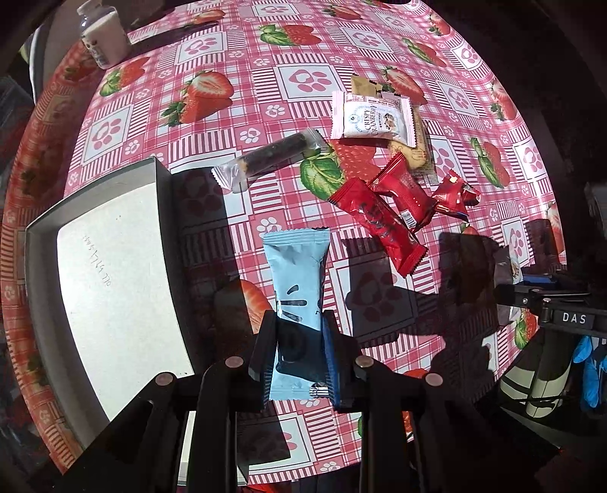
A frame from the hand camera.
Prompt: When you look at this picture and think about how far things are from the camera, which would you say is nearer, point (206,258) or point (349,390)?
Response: Point (349,390)

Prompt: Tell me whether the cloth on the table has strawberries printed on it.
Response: Yes, the cloth has strawberries printed on it.

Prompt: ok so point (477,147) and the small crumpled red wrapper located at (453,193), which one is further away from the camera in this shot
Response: Point (477,147)

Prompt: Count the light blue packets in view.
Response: One

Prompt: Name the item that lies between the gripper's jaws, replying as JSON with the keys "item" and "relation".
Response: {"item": "light blue packet", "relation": "between the gripper's jaws"}

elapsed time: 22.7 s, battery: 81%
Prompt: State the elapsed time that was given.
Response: 22.7 s

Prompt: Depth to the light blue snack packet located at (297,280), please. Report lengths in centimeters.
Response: 11.3 centimetres

